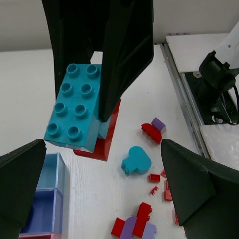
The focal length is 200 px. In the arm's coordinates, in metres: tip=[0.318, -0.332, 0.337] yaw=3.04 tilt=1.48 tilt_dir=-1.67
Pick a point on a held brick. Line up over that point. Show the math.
Held brick: pixel (73, 106)
Spot straight below the gripper: (102, 152)
Offset right in the picture ~ -0.019 m
Offset up in the picture ~ 0.015 m
Picture right, in the arm's axes = (cos(yaw), sin(yaw)) = (cos(3.04), sin(3.04)) = (-0.995, 0.101)
Picture up, in the arm's axes = (-sin(yaw), cos(yaw)) = (-0.101, -0.995)
Move = offset right * picture right + offset up * picture up = -0.019 * (-0.995, 0.101) + 0.015 * (-0.101, -0.995) = (0.017, -0.017) m
New position = tip + move = (0.318, -0.332) + (0.017, -0.017) = (0.335, -0.349) m
Distance to move = sqrt(0.017**2 + (-0.017)**2) = 0.024 m
Already lined up (within 0.02 m)? 0.024 >= 0.02, so no
